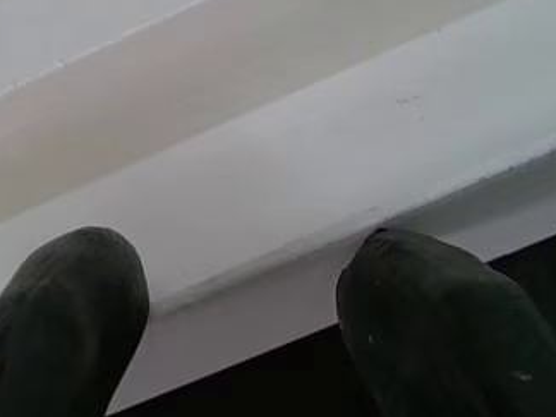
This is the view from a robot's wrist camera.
Can you tell if pixel column 47, row 294 is closer to the camera than pixel column 143, row 337? Write 1 for yes and 0 for no.
1

How far into the scene is pixel column 515, row 398, counting from the camera (millimetres)?
Somewhere near 64 millimetres.

What depth would a depth sensor at the camera report for pixel column 357, row 254 (millimetres)?
98 millimetres from the camera.

